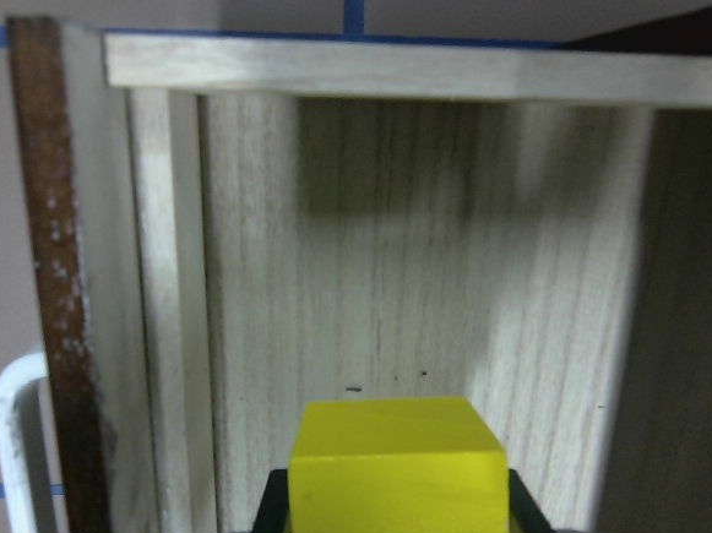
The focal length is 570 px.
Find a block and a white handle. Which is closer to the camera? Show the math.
Block: at (396, 490), depth ≈ 13.4 cm
White handle: at (6, 464), depth ≈ 15.7 cm
Compare the depths: 13.4 < 15.7
Closer to the camera: block
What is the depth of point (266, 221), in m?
0.174
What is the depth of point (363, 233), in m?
0.179
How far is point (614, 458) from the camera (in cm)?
20.7
